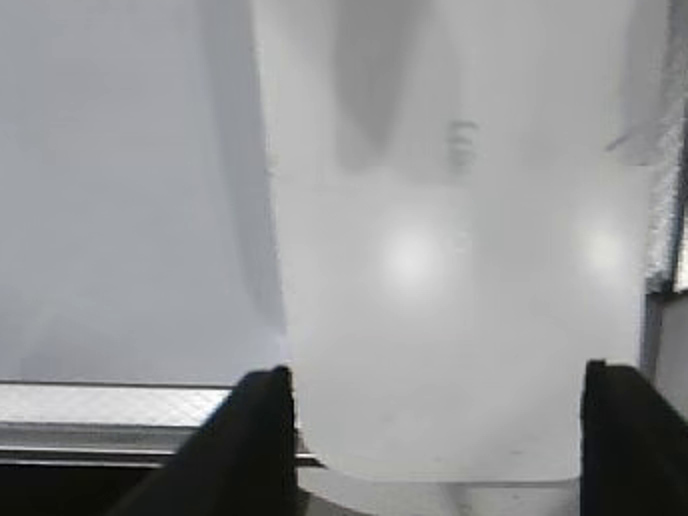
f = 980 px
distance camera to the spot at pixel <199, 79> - 184 millimeters
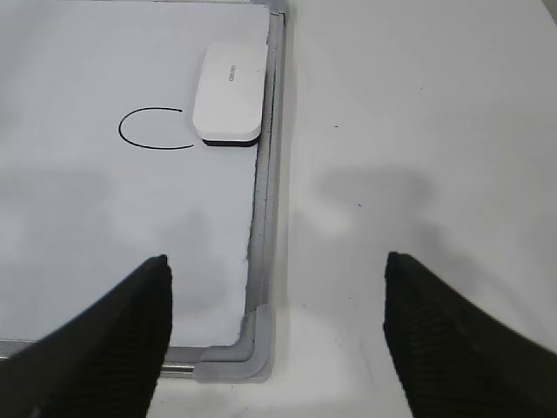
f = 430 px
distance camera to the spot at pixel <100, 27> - 498 millimeters
